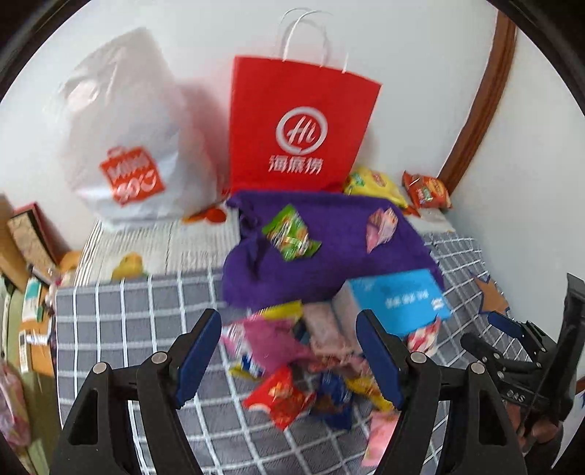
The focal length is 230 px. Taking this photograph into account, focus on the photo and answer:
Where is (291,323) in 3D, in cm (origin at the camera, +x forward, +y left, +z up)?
(23.1, -0.3, -7.4)

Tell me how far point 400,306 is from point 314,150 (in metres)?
0.282

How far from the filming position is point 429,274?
0.294m

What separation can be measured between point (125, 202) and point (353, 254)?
382 millimetres

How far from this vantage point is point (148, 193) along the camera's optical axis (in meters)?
0.284

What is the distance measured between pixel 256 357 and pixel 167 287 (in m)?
0.159

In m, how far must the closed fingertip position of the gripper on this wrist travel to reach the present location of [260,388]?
0.103

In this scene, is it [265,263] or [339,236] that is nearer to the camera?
[265,263]

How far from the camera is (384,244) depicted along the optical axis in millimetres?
394

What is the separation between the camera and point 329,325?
26.2 cm

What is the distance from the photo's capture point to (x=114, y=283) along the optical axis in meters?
0.238

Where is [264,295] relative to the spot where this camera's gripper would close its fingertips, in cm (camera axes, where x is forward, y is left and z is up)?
(12.7, 2.8, -1.3)

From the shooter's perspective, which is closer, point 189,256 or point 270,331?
point 270,331

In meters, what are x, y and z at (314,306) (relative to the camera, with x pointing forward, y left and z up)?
(0.284, -0.033, -0.068)

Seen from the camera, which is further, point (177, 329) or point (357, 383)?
point (177, 329)

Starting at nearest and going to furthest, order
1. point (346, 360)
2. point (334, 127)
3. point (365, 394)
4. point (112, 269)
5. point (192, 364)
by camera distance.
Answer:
point (192, 364) → point (365, 394) → point (346, 360) → point (112, 269) → point (334, 127)

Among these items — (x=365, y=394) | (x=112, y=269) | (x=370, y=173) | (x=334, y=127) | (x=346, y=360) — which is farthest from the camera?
(x=370, y=173)

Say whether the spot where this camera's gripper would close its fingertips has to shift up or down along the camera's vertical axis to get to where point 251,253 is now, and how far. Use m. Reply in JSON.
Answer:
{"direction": "up", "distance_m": 0.036}

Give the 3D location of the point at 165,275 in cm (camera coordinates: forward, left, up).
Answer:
(27.1, 16.6, -2.9)

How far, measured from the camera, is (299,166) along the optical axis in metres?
0.377

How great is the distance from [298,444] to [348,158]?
439mm

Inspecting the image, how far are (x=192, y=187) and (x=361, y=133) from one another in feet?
0.978

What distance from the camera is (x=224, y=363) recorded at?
0.740 feet

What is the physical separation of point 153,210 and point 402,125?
0.590 m

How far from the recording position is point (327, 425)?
19.1 centimetres

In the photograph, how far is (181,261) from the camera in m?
0.305

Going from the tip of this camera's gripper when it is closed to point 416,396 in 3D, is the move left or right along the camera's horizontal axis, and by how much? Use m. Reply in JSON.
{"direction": "right", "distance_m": 0.040}
